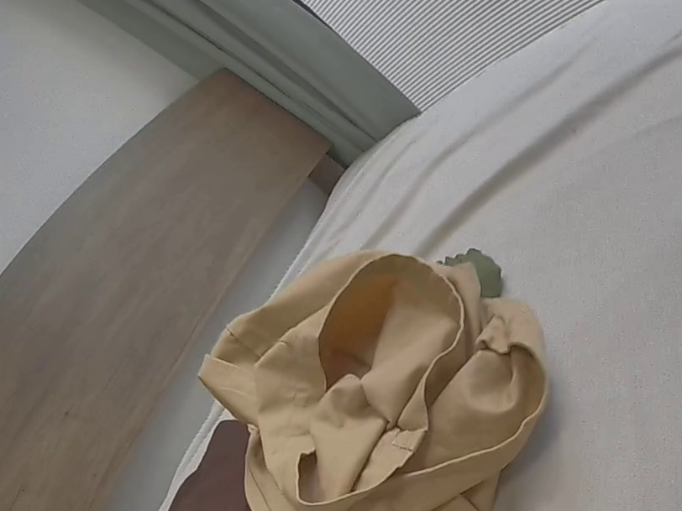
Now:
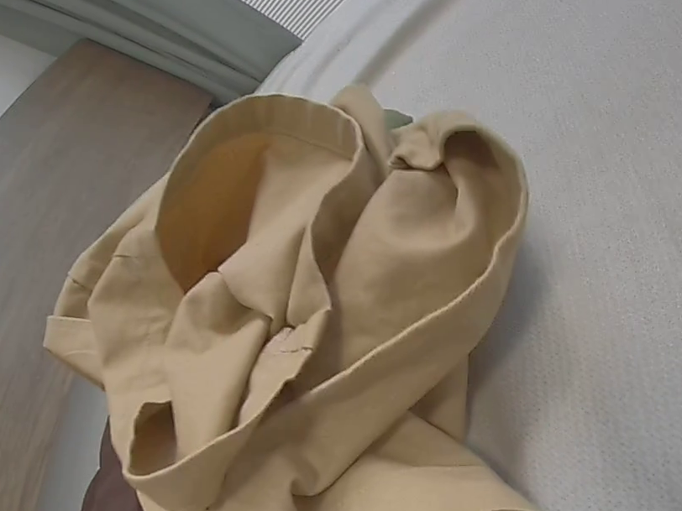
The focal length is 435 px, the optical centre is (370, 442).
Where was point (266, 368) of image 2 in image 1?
[382, 452]
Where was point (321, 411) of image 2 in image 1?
[410, 485]
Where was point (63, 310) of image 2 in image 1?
[219, 354]
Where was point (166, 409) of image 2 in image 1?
[311, 457]
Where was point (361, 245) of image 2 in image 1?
[451, 396]
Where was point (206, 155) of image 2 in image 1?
[357, 288]
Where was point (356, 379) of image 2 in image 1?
[434, 474]
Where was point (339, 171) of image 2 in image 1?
[445, 327]
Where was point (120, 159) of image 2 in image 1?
[242, 189]
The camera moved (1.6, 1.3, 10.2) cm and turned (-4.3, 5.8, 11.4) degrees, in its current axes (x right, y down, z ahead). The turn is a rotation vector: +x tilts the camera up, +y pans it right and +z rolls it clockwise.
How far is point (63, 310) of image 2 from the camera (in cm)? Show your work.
In image 1: (219, 354)
Lens distortion: too large to triangulate
Depth by eye ≈ 23.4 cm
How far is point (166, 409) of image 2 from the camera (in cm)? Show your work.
In image 1: (311, 457)
Lens distortion: too large to triangulate
Depth by eye ≈ 15.4 cm
